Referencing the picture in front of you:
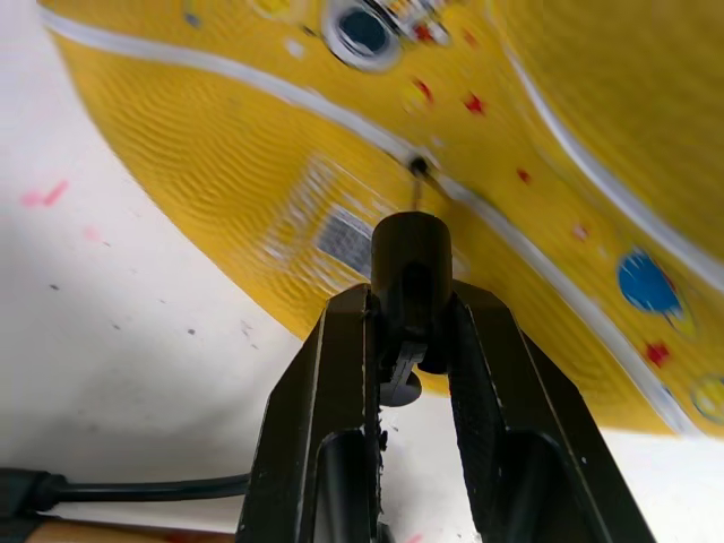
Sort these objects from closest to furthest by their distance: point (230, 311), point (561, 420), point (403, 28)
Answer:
1. point (561, 420)
2. point (403, 28)
3. point (230, 311)

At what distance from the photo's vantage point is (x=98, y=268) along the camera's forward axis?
0.19 meters

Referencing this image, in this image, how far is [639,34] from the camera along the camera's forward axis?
0.06 m

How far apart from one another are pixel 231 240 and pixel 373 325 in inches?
2.10

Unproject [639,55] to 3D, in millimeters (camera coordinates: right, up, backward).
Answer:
(39, 30, -62)

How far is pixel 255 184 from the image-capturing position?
0.12 meters

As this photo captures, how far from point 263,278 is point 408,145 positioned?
52mm

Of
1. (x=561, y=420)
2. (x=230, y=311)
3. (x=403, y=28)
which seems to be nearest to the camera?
(x=561, y=420)

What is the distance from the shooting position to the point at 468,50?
8.6 centimetres

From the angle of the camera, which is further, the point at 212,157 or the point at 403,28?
the point at 212,157

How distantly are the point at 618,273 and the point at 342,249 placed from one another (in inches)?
2.54

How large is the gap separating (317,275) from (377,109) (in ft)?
0.15

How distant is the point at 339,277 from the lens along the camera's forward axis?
0.12m

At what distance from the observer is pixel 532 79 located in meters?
0.08

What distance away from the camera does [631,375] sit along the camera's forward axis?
0.09 m

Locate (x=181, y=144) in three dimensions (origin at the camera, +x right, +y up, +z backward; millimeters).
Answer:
(-46, 32, -111)

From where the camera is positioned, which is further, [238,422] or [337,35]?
[238,422]

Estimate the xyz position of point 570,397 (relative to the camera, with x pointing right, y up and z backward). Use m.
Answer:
(0.031, -0.019, -0.067)

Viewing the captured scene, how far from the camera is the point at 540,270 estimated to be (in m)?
0.10

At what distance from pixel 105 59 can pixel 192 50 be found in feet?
0.07

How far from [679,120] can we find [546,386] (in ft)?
0.14

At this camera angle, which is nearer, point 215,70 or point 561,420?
point 561,420

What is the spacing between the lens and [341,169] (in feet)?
0.37
